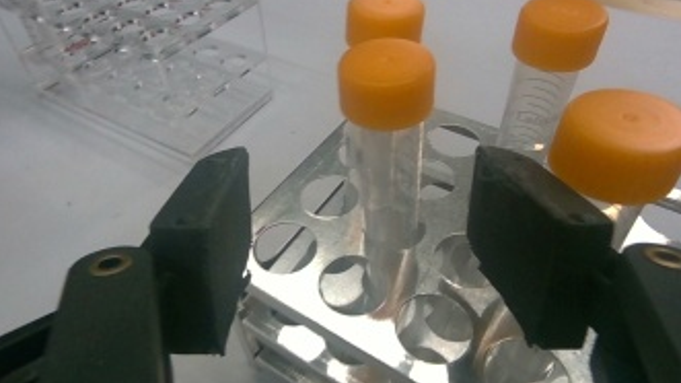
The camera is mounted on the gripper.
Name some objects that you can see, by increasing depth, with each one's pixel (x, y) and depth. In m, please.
1. orange capped test tube: [385, 85]; 0.089 m
2. clear plastic tube: [385, 167]; 0.107 m
3. clear plastic tube: [535, 101]; 0.123 m

